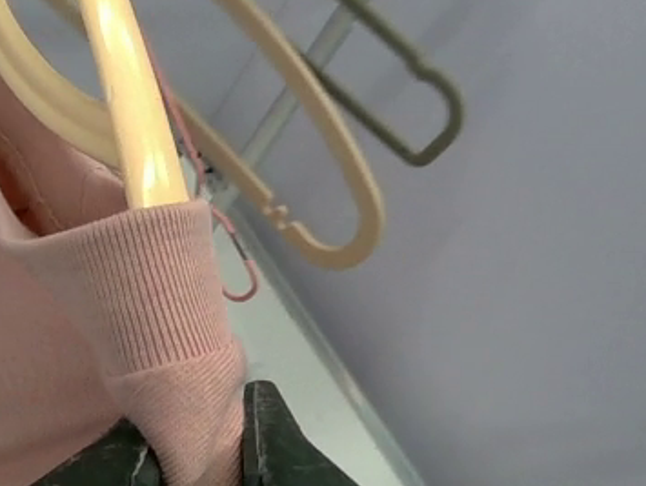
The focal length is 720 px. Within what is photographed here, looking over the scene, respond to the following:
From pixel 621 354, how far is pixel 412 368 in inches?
9.81

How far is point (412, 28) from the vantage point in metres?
0.823

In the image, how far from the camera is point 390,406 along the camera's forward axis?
93.4 cm

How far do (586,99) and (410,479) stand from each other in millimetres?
468

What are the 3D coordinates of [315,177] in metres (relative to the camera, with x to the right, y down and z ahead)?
(-0.011, -0.083, 0.943)

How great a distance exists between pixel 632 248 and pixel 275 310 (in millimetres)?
409

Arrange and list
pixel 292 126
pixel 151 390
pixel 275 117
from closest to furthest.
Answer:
pixel 151 390, pixel 275 117, pixel 292 126

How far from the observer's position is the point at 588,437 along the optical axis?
2.569ft

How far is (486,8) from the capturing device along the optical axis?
2.524 ft

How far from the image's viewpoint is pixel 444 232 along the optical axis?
84.4cm

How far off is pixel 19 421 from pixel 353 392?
76.3 cm

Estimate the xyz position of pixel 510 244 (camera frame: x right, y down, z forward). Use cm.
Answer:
(20.0, 0.4, 79.9)

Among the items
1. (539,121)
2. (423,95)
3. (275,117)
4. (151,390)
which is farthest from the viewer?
(423,95)

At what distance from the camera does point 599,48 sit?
2.334 feet

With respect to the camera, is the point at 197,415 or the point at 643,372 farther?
the point at 643,372

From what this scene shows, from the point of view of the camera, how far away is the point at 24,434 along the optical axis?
0.517 ft

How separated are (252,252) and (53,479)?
0.872 metres

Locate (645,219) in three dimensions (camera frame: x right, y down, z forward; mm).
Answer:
(302, -20, 712)

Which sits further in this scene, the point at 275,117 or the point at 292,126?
the point at 292,126

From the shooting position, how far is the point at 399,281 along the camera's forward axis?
893 mm

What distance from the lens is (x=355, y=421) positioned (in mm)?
868

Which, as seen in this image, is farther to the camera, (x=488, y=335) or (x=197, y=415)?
(x=488, y=335)
